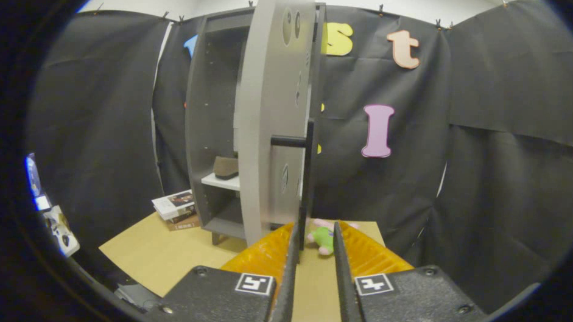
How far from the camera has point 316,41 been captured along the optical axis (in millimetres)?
411

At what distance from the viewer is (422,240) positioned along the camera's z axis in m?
0.969

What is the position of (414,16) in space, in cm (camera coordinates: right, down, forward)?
(74.4, -102.9, 69.6)

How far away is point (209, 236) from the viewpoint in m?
0.780

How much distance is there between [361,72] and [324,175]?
65.0 centimetres

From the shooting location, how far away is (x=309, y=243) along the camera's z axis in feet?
2.530

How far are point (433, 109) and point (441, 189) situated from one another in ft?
1.731

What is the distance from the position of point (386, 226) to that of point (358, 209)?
0.244 metres

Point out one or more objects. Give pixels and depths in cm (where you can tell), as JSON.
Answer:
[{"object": "dark bar handle", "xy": [304, 181]}, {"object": "shoe cabinet", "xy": [211, 125], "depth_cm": 66.5}, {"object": "white shelf", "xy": [221, 182], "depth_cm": 61.7}, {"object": "tan table", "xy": [156, 257]}]

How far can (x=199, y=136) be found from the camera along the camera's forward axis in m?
0.607

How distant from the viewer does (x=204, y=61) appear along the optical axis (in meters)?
0.530

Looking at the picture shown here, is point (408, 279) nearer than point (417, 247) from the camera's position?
Yes

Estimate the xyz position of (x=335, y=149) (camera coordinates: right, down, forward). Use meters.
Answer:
(0.246, -0.067, 0.990)

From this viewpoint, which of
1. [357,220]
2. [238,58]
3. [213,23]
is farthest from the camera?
[357,220]

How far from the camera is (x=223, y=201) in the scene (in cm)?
79.9

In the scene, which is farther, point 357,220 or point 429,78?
point 357,220

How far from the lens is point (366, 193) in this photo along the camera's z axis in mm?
1029

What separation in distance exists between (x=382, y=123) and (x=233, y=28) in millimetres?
832
